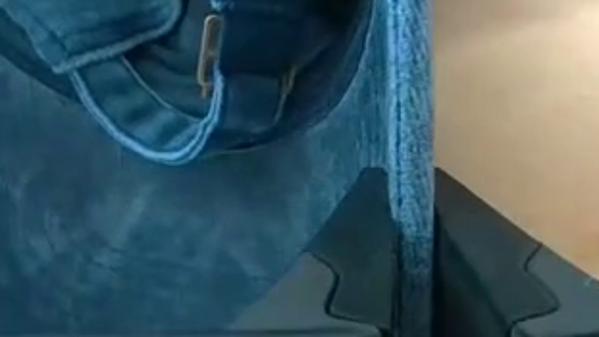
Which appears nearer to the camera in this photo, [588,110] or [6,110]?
[588,110]

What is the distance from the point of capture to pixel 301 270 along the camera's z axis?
0.072 m

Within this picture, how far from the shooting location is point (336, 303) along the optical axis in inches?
2.52

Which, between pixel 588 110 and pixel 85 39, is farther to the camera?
pixel 85 39

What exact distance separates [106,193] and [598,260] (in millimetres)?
135

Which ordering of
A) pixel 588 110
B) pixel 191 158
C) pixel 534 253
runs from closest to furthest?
pixel 534 253
pixel 588 110
pixel 191 158

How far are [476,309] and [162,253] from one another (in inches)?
5.08

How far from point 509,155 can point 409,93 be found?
82 mm

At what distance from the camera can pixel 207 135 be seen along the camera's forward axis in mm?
165

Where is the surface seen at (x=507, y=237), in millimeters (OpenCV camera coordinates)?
(26, 9, 77)

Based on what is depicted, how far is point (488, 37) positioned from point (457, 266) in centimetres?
9.6

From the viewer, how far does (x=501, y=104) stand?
15.6 cm

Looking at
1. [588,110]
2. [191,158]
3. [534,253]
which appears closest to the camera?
[534,253]

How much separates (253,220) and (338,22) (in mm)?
60

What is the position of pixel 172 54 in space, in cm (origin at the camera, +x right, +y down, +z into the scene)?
(-3.6, -3.2, 17.8)

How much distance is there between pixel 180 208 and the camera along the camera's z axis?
0.184 metres

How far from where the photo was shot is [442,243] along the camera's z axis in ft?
0.268

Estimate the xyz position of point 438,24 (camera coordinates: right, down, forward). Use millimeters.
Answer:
(37, -38, 161)

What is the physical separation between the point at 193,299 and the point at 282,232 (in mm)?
33

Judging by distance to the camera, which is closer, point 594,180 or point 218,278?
point 594,180

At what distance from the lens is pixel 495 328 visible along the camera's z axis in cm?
6.5

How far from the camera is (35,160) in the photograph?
189 mm

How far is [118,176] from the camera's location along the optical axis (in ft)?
0.613
